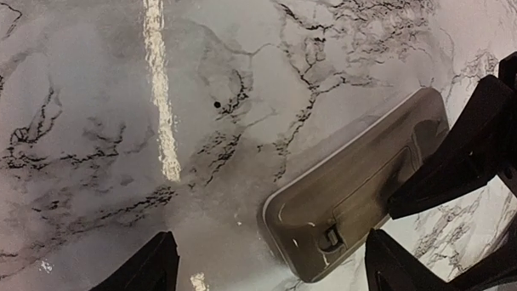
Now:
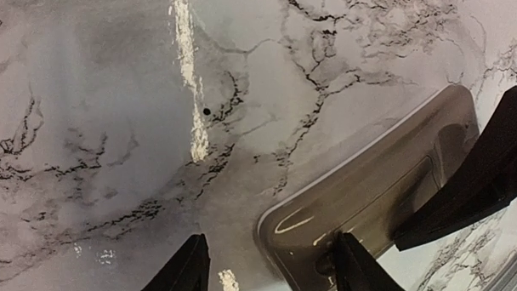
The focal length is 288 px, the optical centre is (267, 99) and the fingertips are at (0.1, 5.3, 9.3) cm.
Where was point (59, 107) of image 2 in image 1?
[79, 97]
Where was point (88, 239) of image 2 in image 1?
[101, 227]
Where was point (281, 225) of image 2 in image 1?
[285, 207]
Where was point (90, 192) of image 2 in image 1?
[106, 180]
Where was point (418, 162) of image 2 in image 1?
[399, 152]
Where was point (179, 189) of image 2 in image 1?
[191, 175]
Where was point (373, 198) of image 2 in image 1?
[362, 182]
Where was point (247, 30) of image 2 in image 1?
[251, 35]
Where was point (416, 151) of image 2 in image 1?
[395, 141]
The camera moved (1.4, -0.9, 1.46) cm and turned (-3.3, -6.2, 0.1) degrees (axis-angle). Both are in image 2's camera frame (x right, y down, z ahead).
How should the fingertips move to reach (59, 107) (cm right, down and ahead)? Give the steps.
In image 1: (79, 97)
Lens distortion: too large to triangulate
Estimated depth ≈ 8.4 cm
Right of the camera ≈ -7.4 cm
Down from the camera ≈ 0.3 cm
From the fingertips = (right, down, depth) - fingertips = (-7.4, 0.3, 8.4) - (0.1, 5.3, 9.3) = (-7.5, -5.0, -0.9) cm
Between the fingers? no
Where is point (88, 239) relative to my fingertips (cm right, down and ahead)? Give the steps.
In image 1: (101, 227)
Lens distortion: too large to triangulate
Estimated depth ≈ 8.5 cm
Right of the camera ≈ -6.8 cm
Down from the camera ≈ 5.3 cm
From the fingertips = (right, down, depth) - fingertips = (-6.8, 5.3, 8.5) - (0.1, 5.3, 9.3) = (-6.9, 0.0, -0.8) cm
Between the fingers? no
